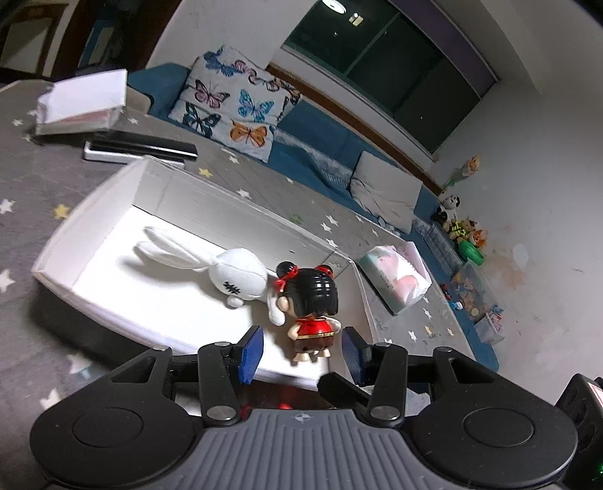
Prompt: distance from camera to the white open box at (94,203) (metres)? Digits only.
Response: 0.17

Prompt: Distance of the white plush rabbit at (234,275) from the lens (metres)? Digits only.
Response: 0.25

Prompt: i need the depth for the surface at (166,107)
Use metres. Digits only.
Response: 1.13

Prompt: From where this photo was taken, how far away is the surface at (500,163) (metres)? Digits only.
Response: 2.01

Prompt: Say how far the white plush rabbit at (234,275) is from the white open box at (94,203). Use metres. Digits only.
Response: 0.14

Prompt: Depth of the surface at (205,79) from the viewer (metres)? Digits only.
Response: 1.21

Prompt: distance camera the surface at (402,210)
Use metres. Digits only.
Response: 2.03

